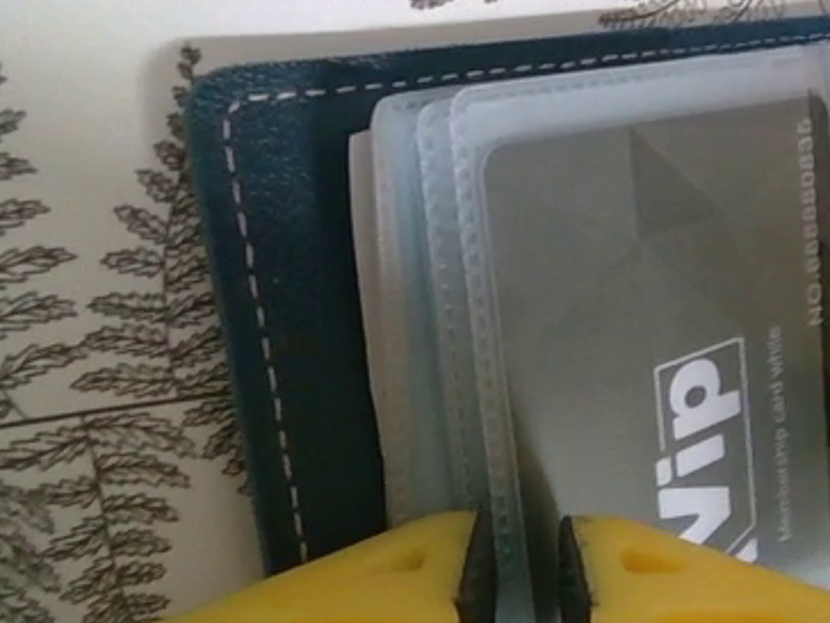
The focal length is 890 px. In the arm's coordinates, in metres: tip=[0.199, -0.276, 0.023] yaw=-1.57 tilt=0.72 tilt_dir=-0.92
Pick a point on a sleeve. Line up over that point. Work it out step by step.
Sleeve: at (452, 343)
Spot straight below the gripper: (519, 551)
Error right in the image ≈ -0.008 m
Error up in the image ≈ 0.023 m
Image right, in the arm's axes = (cos(yaw), sin(yaw)) = (cos(-1.57), sin(-1.57)) = (0.001, -1.000)
Image up, in the arm's axes = (-sin(yaw), cos(yaw)) = (1.000, 0.001)
Move = error right × image right + error up × image up = -0.008 × (0.001, -1.000) + 0.023 × (1.000, 0.001) = (0.023, 0.008) m
Goal = tip + move = (0.199, -0.276) + (0.023, 0.008) = (0.222, -0.268) m
Distance to move = √(0.023² + 0.008²) = 0.024 m
Already lined up (within 0.02 m)? 0.024 ≥ 0.02, so no
